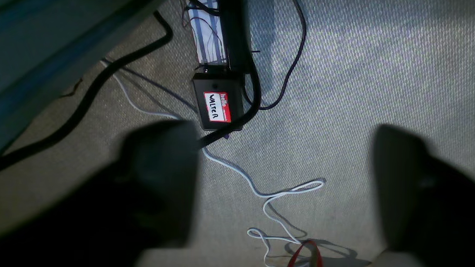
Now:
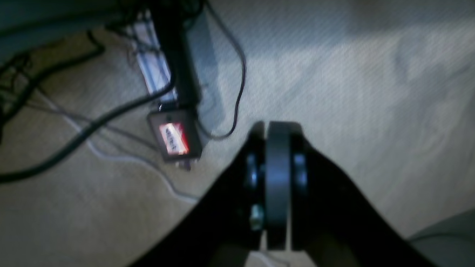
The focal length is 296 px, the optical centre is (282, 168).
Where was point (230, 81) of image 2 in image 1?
[285, 49]
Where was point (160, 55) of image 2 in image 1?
[214, 16]
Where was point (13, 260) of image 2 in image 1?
[45, 190]
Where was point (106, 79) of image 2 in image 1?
[151, 30]
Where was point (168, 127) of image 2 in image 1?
[213, 94]
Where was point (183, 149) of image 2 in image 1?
[225, 119]
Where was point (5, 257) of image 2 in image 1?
[38, 187]
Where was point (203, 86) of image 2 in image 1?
[255, 52]
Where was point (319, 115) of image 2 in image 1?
[374, 101]
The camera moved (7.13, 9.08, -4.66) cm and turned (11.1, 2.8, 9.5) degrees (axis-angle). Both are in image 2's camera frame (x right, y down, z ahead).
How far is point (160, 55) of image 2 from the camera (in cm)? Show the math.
Match in image 1: (214, 16)
Lens distortion: small
Without the rotation = (214, 16) rotated by (-11.1, -2.8, -9.5) degrees = (186, 94)
Shift in y = 94 − 55 = 39 px
Pixels from centre = 94 − 168 = -74 px
Depth = (focal length × move down − pixels from centre × move ahead) / shift = (296 × 9.08 − (-74) × (-4.66)) / 39 = (2687.68 − 344.84) / 39 = 2342.84 / 39 = 60.1 cm
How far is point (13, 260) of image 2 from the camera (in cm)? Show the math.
Match in image 1: (45, 190)
Lens distortion: small
Without the rotation = (45, 190) rotated by (-11.1, -2.8, -9.5) degrees = (20, 296)
Shift in y = 296 − 260 = 36 px
Pixels from centre = 296 − 168 = 128 px
Depth = (focal length × move down − pixels from centre × move ahead) / shift = (296 × 9.08 − 128 × (-4.66)) / 36 = (2687.68 − (-596.48)) / 36 = 3284.16 / 36 = 91.2 cm
